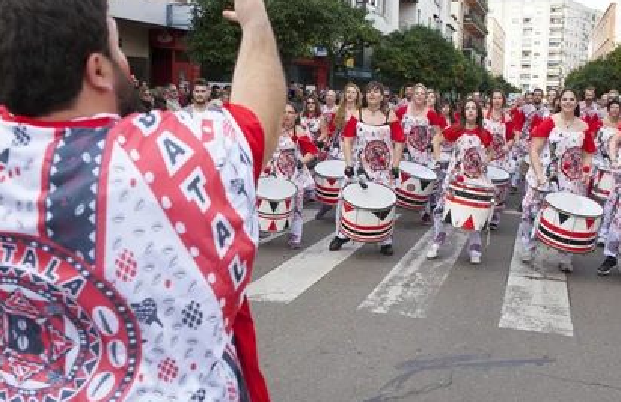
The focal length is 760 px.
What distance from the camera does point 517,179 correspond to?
55.0ft

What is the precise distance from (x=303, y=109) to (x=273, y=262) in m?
8.30

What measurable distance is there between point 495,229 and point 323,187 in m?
2.60

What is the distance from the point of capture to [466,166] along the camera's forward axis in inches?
358

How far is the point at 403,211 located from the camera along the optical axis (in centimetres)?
1321

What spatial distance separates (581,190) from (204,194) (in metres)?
8.10

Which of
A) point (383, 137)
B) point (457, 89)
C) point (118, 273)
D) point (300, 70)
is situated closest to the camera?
point (118, 273)

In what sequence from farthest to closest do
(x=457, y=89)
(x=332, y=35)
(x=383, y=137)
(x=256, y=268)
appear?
(x=457, y=89) > (x=332, y=35) > (x=383, y=137) > (x=256, y=268)

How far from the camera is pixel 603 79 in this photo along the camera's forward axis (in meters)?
55.7

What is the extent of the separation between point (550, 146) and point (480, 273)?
6.04 ft

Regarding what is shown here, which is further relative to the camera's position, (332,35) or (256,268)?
(332,35)

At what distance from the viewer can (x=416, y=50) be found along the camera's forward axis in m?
37.4

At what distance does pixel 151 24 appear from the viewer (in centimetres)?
2157

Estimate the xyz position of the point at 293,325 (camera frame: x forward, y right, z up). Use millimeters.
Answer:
(5935, -134, -976)

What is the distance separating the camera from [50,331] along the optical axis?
1.47 metres

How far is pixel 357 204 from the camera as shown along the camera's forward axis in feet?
27.8

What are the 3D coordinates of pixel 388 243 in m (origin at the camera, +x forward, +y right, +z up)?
(8.94, 0.92, -0.50)

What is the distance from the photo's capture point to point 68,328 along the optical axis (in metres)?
1.45

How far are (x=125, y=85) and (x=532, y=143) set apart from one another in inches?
302

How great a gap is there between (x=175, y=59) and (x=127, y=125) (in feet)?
72.5

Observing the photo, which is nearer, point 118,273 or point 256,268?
point 118,273

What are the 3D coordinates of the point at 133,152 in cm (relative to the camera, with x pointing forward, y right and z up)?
(141, -32, 9)
